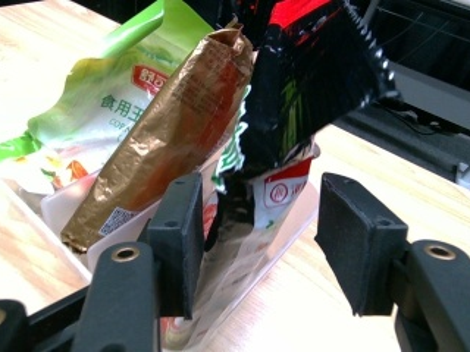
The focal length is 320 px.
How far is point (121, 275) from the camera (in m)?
0.060
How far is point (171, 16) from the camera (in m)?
0.189
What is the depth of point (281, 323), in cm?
24.7
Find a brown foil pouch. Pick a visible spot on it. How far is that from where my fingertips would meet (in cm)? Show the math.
Where the fingertips would meet: pixel (259, 194), depth ≈ 11.2 cm
Brown foil pouch: pixel (184, 128), depth ≈ 20.7 cm
Forward = object depth - fingertip depth = 20.7 - 11.2 = 9.5 cm
Right of the fingertips ≈ -4.1 cm
Down from the fingertips ≈ -3.7 cm
Distance = sqrt(forward^2 + right^2 + down^2) = sqrt(9.5^2 + (-4.1)^2 + (-3.7)^2) = 11.0 cm
